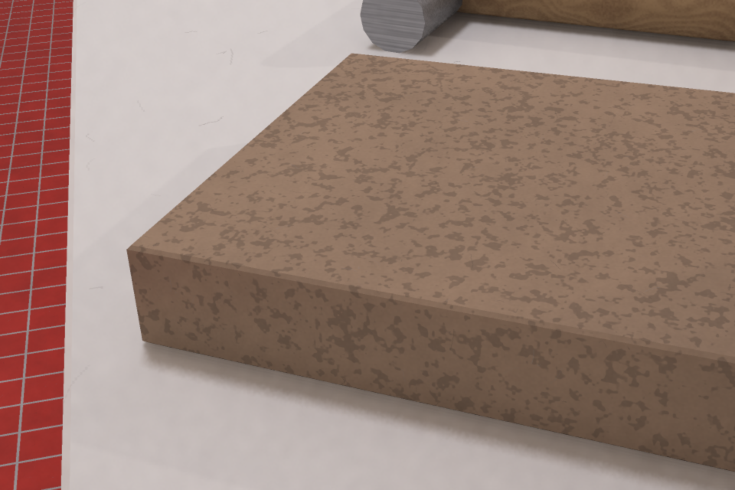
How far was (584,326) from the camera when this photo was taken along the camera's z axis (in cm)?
19.0

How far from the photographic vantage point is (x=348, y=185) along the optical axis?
0.243m

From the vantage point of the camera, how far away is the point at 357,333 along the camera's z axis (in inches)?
8.23

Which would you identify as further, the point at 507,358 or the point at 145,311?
the point at 145,311

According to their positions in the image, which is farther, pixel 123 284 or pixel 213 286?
pixel 123 284

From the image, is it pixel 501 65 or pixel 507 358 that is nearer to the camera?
pixel 507 358

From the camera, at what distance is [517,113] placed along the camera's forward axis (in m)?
0.277

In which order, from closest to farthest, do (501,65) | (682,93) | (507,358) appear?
(507,358)
(682,93)
(501,65)

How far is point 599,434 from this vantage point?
0.652 ft

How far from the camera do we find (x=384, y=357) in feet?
0.687

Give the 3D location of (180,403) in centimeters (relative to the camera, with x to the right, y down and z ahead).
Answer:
(-3.9, 3.3, 21.5)

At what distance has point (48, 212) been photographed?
65.11 inches

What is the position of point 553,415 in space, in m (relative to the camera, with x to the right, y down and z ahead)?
(0.036, 0.033, 0.201)

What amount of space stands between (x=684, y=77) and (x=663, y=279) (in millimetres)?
183

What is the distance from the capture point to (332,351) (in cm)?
21.4

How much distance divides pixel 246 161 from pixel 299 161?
1.4cm

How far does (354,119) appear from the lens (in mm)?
277

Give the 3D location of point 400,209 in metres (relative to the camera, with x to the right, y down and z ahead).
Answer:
(0.008, -0.008, 0.232)

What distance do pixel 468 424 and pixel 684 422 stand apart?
0.042 m

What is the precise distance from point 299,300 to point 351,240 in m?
0.019

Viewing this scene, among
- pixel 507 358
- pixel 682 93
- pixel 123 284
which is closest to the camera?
pixel 507 358

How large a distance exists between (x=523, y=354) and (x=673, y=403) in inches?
1.13

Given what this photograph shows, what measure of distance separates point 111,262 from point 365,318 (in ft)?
0.295
